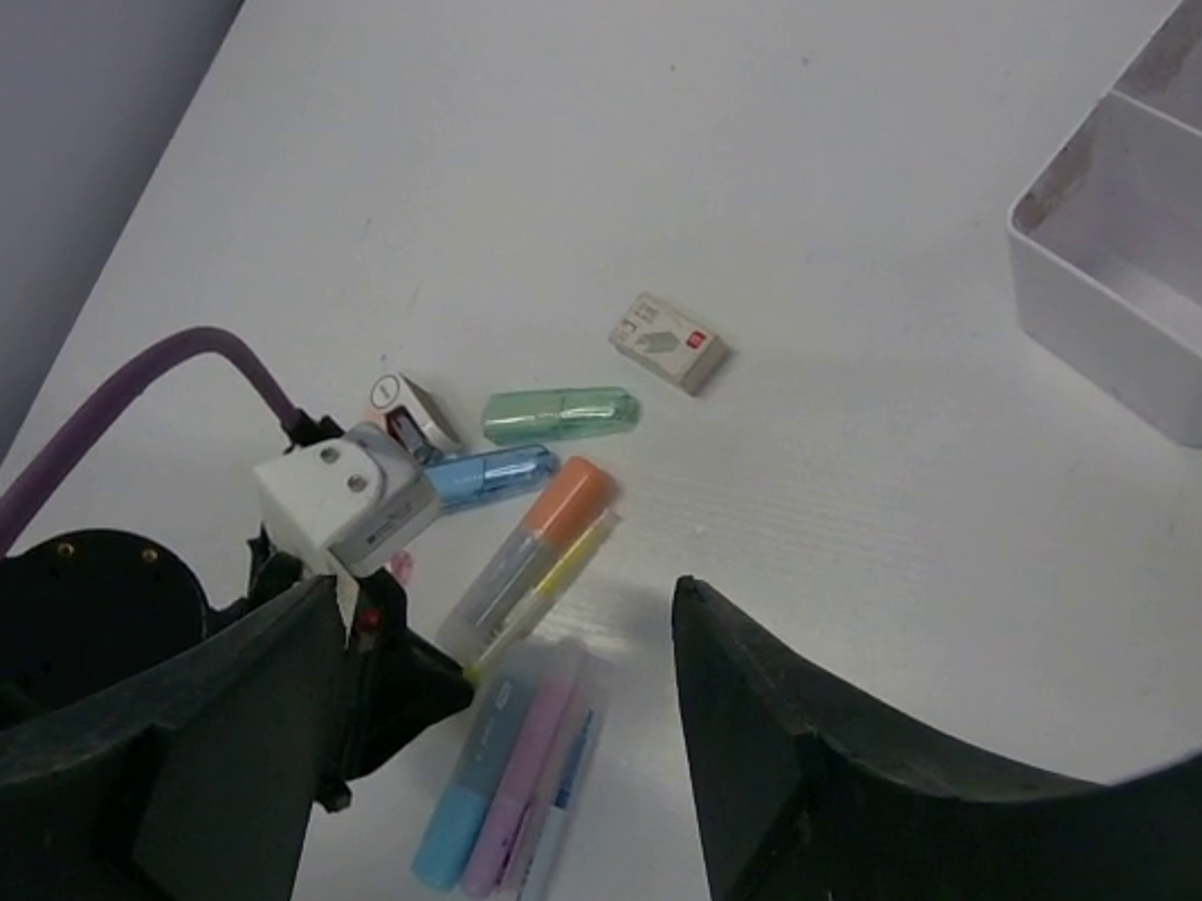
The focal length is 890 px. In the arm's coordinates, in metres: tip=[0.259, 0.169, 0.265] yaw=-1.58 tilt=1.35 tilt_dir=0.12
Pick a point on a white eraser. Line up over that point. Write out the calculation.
White eraser: at (657, 335)
Spot straight below the gripper: (833, 777)
Gap right in the image ~ -0.052 m
Gap up in the image ~ 0.211 m
Image right, in the arm's axes = (cos(yaw), sin(yaw)) = (cos(-1.58), sin(-1.58)) = (-0.009, -1.000)
Image up, in the arm's axes = (-sin(yaw), cos(yaw)) = (1.000, -0.009)
Move = gap right * image right + gap up * image up = -0.052 * (-0.009, -1.000) + 0.211 * (1.000, -0.009) = (0.211, 0.050) m
New position = tip + move = (0.259, 0.169) + (0.211, 0.050) = (0.470, 0.219) m
Length of the move = sqrt(0.211**2 + 0.050**2) = 0.217 m
Lined up before the move (within 0.02 m)? 0.217 >= 0.02, so no
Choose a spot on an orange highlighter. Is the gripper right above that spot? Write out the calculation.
Orange highlighter: at (576, 497)
Spot straight below the gripper: (833, 777)
Gap right in the image ~ -0.099 m
Gap up in the image ~ 0.133 m
Image right, in the arm's axes = (cos(yaw), sin(yaw)) = (cos(-1.58), sin(-1.58)) = (-0.009, -1.000)
Image up, in the arm's axes = (-sin(yaw), cos(yaw)) = (1.000, -0.009)
Move = gap right * image right + gap up * image up = -0.099 * (-0.009, -1.000) + 0.133 * (1.000, -0.009) = (0.134, 0.098) m
New position = tip + move = (0.259, 0.169) + (0.134, 0.098) = (0.393, 0.267) m
Length of the move = sqrt(0.134**2 + 0.098**2) = 0.166 m
Lined up (within 0.02 m)? 0.166 >= 0.02, so no
